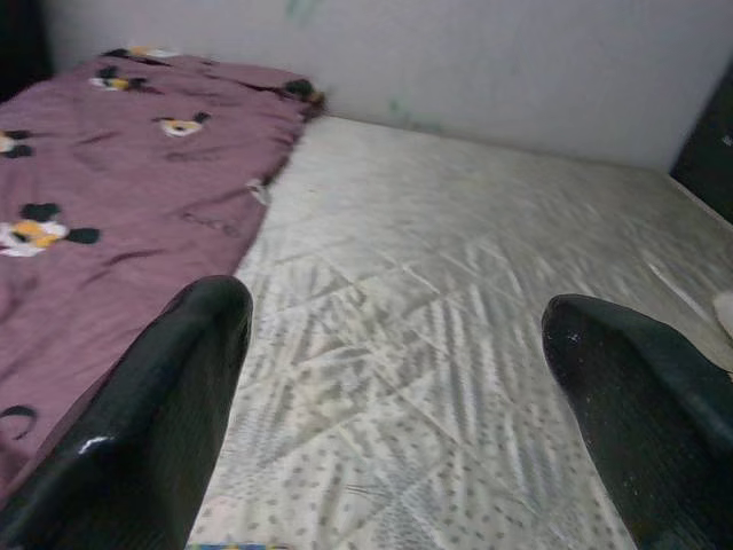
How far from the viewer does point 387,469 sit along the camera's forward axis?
18.34 inches

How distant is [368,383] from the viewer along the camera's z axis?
1.812 ft

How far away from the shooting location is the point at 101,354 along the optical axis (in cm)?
48.5

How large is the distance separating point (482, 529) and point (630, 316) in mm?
421

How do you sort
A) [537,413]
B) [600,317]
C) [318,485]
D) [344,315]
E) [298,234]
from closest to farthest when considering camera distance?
[600,317]
[318,485]
[537,413]
[344,315]
[298,234]

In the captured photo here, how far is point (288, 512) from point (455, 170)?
0.912 m

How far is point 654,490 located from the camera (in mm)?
67

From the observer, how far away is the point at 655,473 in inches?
2.62

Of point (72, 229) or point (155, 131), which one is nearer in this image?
point (72, 229)

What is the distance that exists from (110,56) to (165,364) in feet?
4.728

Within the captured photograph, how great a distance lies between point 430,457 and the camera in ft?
1.585

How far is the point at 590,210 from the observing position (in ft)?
3.546

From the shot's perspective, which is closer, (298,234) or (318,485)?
(318,485)

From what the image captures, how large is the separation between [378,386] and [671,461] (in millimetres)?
500

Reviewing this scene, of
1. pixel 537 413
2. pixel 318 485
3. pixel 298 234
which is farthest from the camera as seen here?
pixel 298 234

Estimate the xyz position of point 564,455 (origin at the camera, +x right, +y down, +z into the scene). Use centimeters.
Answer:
(21.4, 19.8, 51.2)

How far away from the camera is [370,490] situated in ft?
1.457

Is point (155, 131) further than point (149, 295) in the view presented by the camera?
Yes

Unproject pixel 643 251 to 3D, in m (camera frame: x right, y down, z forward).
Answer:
(0.562, -0.049, 0.957)

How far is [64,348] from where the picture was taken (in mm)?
492

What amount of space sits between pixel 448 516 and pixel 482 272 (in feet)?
1.449

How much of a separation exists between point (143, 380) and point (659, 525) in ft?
0.246

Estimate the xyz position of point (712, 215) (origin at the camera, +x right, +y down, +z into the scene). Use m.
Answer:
(0.864, -0.149, 1.170)
